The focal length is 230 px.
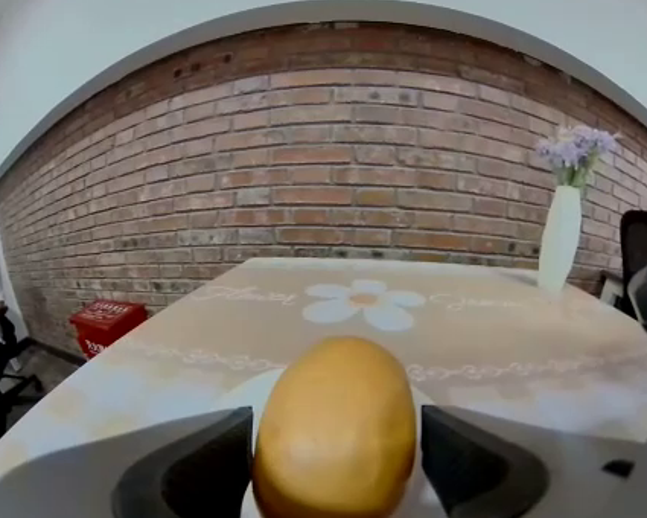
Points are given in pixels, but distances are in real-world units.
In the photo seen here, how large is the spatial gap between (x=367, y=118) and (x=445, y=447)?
29.47 inches

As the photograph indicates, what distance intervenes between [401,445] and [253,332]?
0.702ft

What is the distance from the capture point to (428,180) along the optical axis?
641mm

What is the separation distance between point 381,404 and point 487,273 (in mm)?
544

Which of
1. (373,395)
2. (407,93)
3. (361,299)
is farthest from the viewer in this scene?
(407,93)

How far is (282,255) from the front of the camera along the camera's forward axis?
2.461 feet

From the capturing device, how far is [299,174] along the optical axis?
688 millimetres

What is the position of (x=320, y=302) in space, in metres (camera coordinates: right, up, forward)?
(-0.005, -0.061, 0.320)

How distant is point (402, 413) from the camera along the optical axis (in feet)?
0.207

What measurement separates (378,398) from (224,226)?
0.787m

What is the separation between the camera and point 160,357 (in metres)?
0.195

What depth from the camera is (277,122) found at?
66.1 centimetres

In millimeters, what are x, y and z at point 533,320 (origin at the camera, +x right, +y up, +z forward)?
(296, -77, 241)

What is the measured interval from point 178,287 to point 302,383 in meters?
0.948

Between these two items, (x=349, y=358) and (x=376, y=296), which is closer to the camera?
(x=349, y=358)

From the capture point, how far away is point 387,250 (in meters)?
0.703

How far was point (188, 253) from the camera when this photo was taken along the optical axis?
2.607 feet

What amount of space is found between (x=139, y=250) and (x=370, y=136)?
0.952 m

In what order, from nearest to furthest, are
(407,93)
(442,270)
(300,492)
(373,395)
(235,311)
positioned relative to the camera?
1. (300,492)
2. (373,395)
3. (235,311)
4. (442,270)
5. (407,93)

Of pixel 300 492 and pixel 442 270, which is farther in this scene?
pixel 442 270

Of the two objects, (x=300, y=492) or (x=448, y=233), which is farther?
(x=448, y=233)

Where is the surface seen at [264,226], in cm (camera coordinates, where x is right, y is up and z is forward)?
(-18.9, 10.6, 73.6)

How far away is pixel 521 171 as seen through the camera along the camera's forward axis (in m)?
0.584
